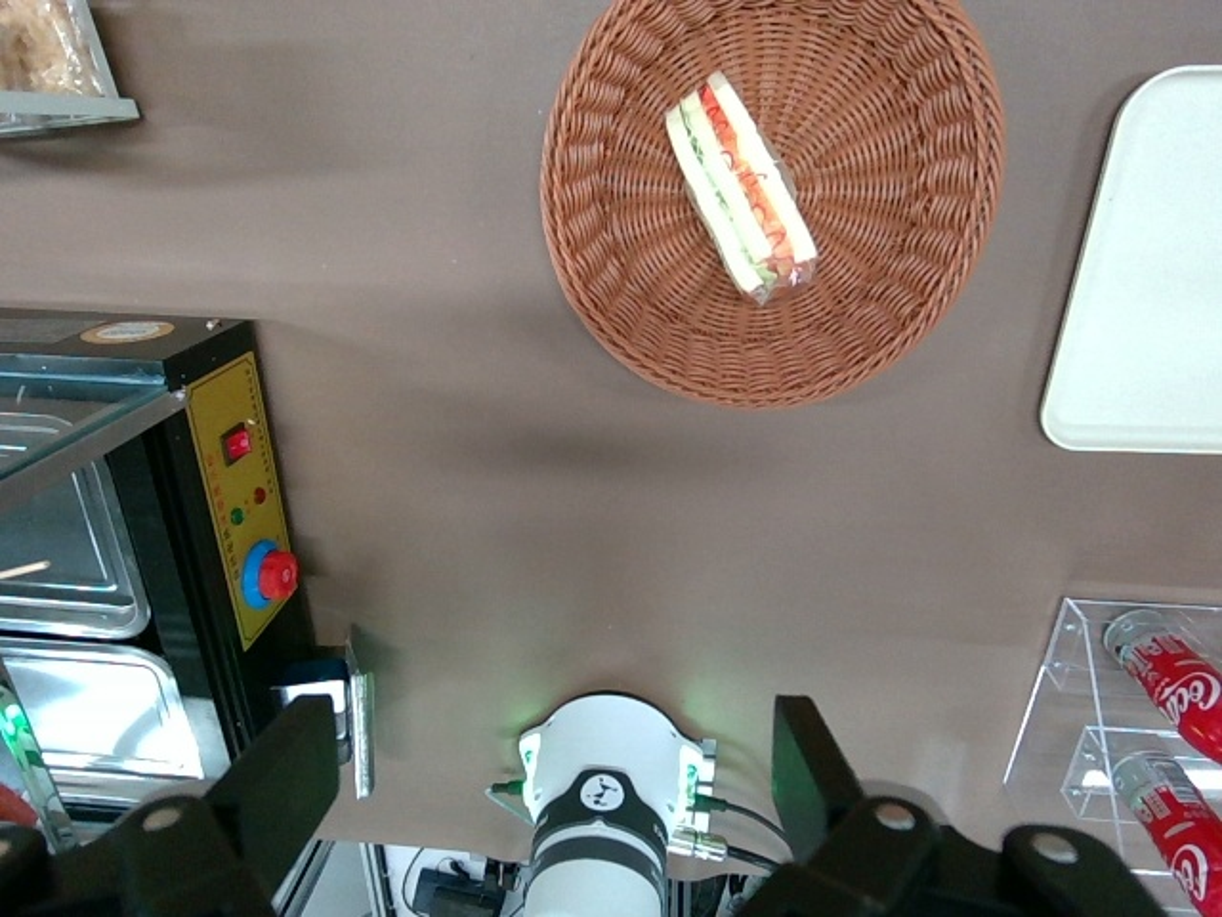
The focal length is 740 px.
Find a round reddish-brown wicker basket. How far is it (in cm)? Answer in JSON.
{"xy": [881, 287], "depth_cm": 53.3}
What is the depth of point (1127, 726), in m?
0.664
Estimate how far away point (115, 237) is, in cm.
58.4
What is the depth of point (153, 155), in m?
0.554
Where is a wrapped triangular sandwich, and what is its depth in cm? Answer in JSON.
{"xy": [741, 184], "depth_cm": 44.4}
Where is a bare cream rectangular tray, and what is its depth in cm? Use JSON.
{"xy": [1146, 287], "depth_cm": 53.2}
